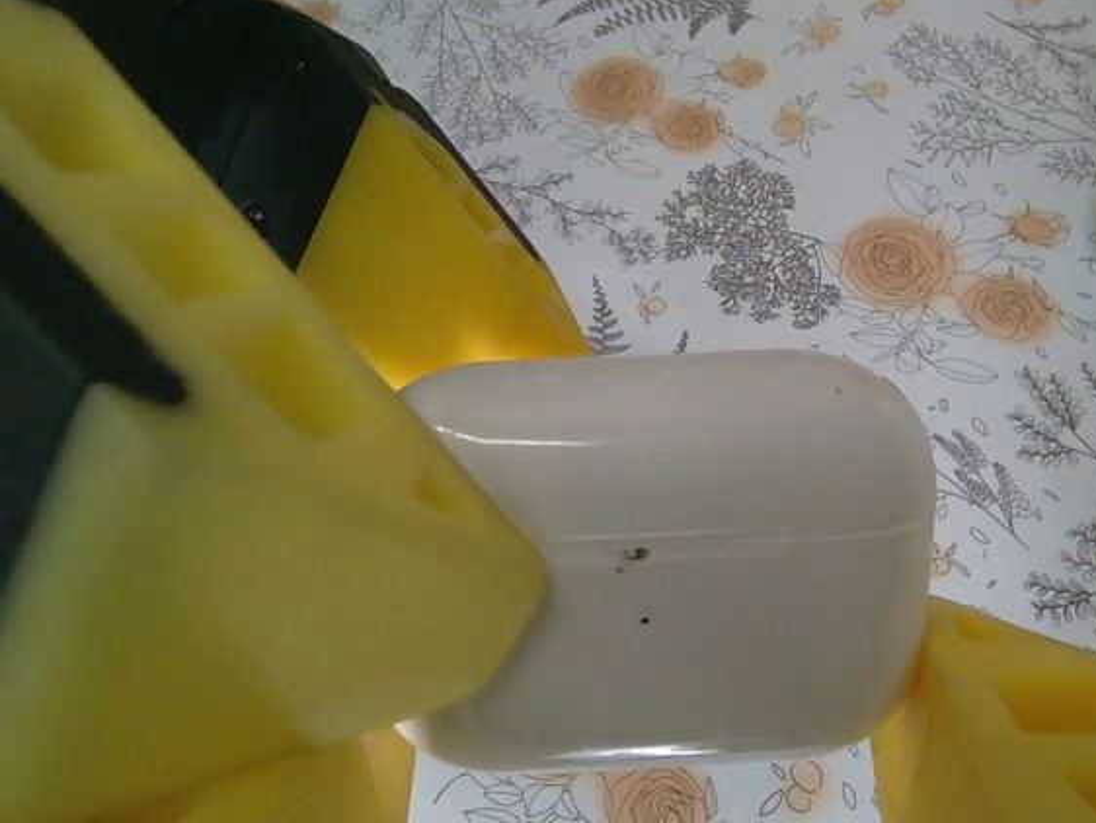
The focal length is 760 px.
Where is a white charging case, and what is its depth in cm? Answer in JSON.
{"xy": [726, 509], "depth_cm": 6.8}
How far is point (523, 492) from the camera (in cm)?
6.9
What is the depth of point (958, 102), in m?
0.318
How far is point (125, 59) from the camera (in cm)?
9.5
